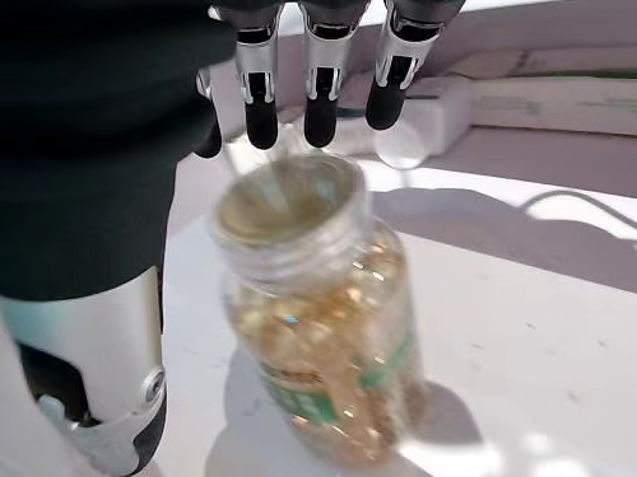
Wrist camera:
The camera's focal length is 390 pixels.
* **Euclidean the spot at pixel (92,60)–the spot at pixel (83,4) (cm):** 0.5
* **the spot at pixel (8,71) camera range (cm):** 3.9
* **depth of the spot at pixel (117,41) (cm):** 4.2
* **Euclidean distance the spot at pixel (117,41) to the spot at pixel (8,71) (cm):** 1.1
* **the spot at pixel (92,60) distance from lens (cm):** 4.1
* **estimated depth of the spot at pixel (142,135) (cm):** 4.9
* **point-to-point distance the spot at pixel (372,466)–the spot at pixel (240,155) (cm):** 21.5
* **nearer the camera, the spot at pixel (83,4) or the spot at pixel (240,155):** spot at pixel (83,4)
